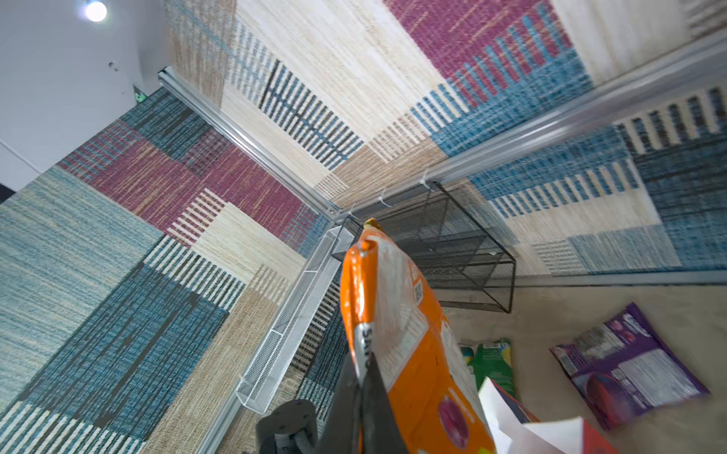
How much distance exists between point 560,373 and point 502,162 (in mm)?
401

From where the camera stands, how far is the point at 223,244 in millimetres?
645

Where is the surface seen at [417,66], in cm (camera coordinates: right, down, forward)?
(8.5, -21.8, 37.7)

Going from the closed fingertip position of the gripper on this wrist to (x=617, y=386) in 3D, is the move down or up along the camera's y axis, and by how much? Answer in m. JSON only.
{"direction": "down", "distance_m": 0.188}

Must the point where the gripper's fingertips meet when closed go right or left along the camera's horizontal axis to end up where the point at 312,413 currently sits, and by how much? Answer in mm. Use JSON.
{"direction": "left", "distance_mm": 56}

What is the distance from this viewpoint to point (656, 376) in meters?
0.377

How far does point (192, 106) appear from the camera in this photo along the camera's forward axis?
65.6 centimetres

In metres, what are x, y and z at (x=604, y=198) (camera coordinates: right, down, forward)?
(0.408, -0.040, 0.426)

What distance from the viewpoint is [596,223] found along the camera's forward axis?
467 mm

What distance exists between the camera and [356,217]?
0.722 metres

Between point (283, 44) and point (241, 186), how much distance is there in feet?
1.233

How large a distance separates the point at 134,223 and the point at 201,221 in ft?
0.407

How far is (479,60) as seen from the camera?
0.342 m

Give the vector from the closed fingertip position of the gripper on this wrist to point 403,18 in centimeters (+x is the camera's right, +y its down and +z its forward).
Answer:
(5.9, -30.3, 24.1)

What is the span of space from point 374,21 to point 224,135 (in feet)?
1.692

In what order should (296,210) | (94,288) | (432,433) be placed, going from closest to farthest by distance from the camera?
(432,433)
(94,288)
(296,210)

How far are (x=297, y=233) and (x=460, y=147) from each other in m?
0.499

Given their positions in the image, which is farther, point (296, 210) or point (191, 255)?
point (296, 210)

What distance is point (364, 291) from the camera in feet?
0.285

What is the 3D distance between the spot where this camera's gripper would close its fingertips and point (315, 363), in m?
0.714

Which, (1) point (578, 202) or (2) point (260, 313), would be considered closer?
(1) point (578, 202)

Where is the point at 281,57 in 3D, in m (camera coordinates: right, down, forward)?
(-0.140, -0.278, 0.456)

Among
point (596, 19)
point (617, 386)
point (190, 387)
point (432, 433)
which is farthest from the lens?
point (190, 387)

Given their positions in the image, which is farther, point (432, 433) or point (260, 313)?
point (260, 313)

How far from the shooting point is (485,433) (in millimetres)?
117

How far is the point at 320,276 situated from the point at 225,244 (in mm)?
252

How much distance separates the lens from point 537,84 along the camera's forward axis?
338mm
